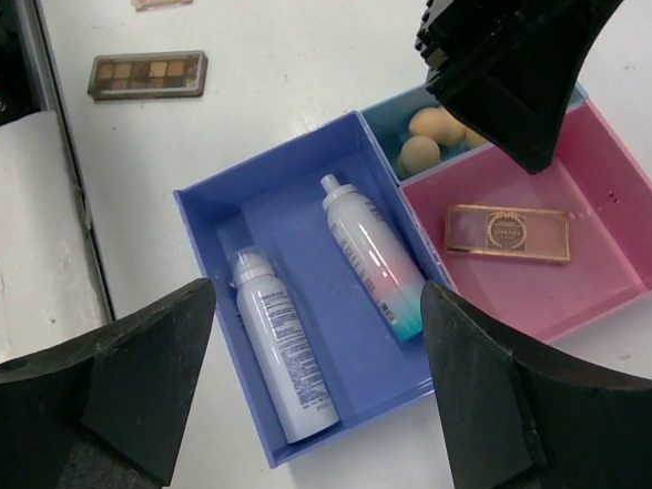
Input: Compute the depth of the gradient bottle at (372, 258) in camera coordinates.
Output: 35.1 centimeters
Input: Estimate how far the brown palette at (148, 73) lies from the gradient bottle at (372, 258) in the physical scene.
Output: 33.3 centimeters
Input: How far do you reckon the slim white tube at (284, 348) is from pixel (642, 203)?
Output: 29.5 centimeters
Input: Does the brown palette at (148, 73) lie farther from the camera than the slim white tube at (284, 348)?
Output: yes
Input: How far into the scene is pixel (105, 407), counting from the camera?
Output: 8.2 centimeters
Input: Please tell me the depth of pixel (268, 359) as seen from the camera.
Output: 34.2 centimeters
